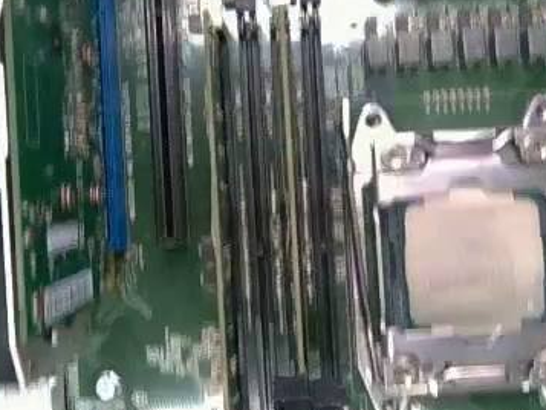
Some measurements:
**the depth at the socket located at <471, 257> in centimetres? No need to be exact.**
19cm

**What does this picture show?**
It shows a close-up, slightly blurry view of a green computer motherboard with long slots running up and down and a metal-framed processor on the right.

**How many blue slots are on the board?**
There is one blue slot.

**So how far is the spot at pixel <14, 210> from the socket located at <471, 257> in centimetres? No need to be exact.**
13cm

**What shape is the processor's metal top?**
It is roughly square.

